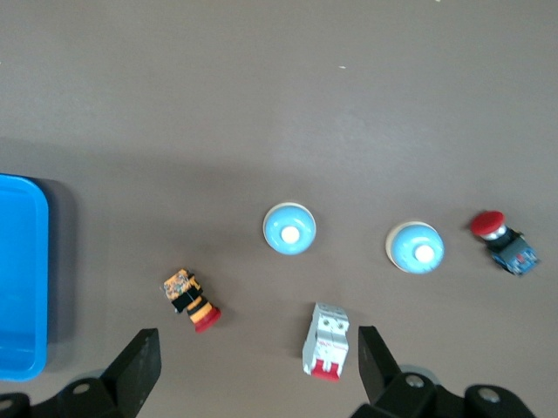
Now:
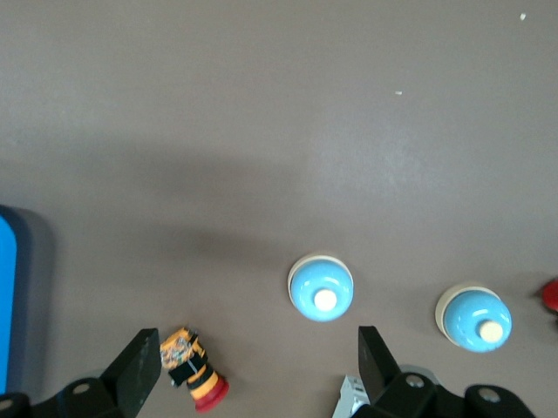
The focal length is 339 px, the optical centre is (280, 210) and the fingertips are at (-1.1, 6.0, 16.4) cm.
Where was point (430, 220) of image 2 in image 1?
[375, 170]
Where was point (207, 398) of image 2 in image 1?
[203, 321]
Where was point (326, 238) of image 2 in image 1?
[292, 189]
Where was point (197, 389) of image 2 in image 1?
[195, 314]
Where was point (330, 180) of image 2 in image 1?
[292, 142]
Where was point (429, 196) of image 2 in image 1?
[373, 150]
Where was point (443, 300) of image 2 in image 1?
[390, 234]
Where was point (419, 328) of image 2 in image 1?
[373, 259]
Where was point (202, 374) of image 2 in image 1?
[199, 303]
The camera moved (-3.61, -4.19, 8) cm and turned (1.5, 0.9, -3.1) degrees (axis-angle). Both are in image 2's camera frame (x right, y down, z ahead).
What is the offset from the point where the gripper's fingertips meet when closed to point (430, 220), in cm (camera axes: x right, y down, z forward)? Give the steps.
Match in image 1: (375, 170)
Lens distortion: small
Without the rotation = (375, 170) rotated by (-1.5, -0.9, 3.1) degrees = (371, 184)
Disparity in x = 371 - 430 = -59 px
Pixels from centre = 371 - 280 = 91 px
Depth = (focal length · move right - pixels from centre · move ahead) / disparity = (339 · (-3.61) - 91 · 8) / (-59) = (-1223.79 - 728) / (-59) = -1951.79 / (-59) = 33.1 cm
Right of the camera = (x - centre x) · depth / focal length = (430 - 280) · 33.1 / 339 = 14.6 cm
Down from the camera = (y - centre y) · depth / focal length = (220 - 210) · 33.1 / 339 = 1.0 cm
From the fingertips = (right, down, depth) - fingertips = (14.6, 1.0, 33.1) - (-1.1, 6.0, 16.4) = (15.7, -5.0, 16.7) cm
Is that point where the fingertips would close? no
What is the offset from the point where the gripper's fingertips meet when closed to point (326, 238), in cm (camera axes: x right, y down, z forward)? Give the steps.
Match in image 1: (292, 189)
Lens distortion: small
Without the rotation = (292, 189) rotated by (-1.5, -0.9, 3.1) degrees = (288, 198)
Disparity in y = 198 - 238 = -40 px
Pixels from centre = 198 - 210 = -12 px
Depth = (focal length · move down - pixels from centre · move ahead) / disparity = (339 · (-4.19) - (-12) · 8) / (-40) = (-1420.41 - (-96)) / (-40) = -1324.41 / (-40) = 33.1 cm
Right of the camera = (x - centre x) · depth / focal length = (326 - 280) · 33.1 / 339 = 4.5 cm
Down from the camera = (y - centre y) · depth / focal length = (238 - 210) · 33.1 / 339 = 2.7 cm
From the fingertips = (right, down, depth) - fingertips = (4.5, 2.7, 33.1) - (-1.1, 6.0, 16.4) = (5.6, -3.3, 16.7) cm
Is that point where the fingertips would close? no
